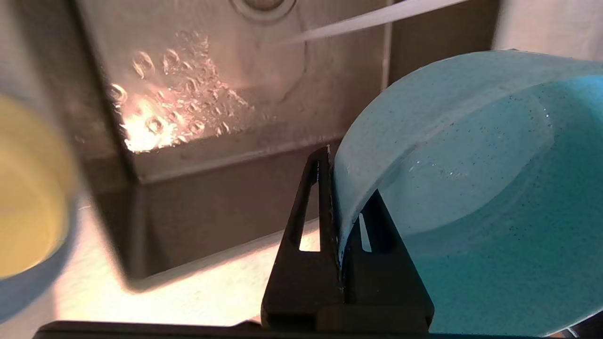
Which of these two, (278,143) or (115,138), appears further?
(278,143)

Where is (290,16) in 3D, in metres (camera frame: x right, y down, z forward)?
(-0.018, -0.258, 0.502)

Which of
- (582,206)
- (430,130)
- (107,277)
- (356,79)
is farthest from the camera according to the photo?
(356,79)

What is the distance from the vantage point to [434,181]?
0.153 metres

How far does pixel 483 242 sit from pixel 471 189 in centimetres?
2.7

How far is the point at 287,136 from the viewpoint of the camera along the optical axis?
22.24 inches

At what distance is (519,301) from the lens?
0.440 feet

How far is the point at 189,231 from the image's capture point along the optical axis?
37.5 centimetres

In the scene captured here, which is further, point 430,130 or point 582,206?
point 582,206

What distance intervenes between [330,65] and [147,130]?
33.5cm

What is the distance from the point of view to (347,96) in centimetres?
60.2

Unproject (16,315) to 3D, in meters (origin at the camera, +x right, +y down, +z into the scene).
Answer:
(-0.227, 0.113, 0.241)

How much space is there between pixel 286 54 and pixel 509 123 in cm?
44.4

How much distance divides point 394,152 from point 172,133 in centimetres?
45.4

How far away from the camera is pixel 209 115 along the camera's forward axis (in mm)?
495

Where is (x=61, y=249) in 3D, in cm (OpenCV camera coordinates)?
(-19.8, 6.3, 25.0)

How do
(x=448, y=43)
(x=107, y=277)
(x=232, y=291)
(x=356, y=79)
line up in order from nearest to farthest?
(x=107, y=277)
(x=232, y=291)
(x=448, y=43)
(x=356, y=79)

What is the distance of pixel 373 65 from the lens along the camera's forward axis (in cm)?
60.8

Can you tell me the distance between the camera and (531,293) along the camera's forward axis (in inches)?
5.25

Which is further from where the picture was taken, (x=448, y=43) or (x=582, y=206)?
(x=448, y=43)

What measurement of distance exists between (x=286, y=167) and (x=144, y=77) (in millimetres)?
245

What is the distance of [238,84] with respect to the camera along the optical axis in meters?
0.500

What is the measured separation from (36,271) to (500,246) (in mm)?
326
